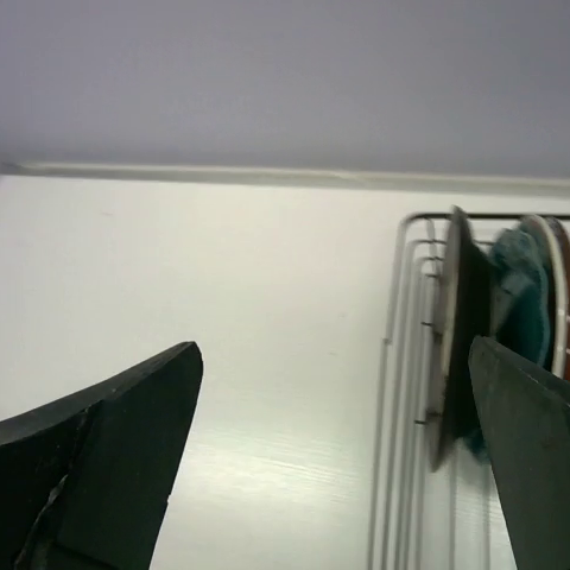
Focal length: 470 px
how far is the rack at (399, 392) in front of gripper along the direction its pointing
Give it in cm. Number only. 15.7
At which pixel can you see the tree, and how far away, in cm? No tree visible.
